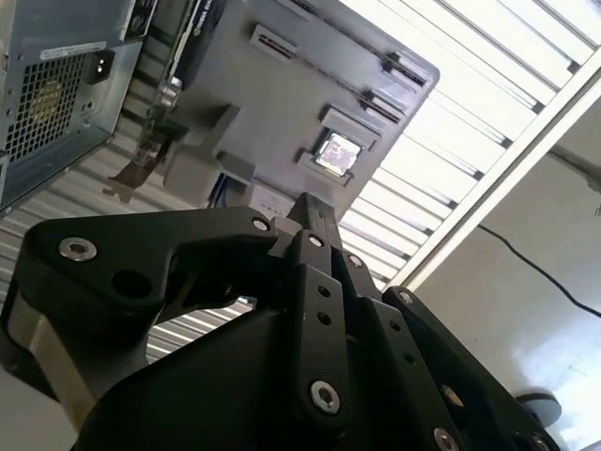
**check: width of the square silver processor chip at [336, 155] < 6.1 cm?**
Yes.

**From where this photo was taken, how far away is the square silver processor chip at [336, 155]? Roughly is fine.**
35 cm.

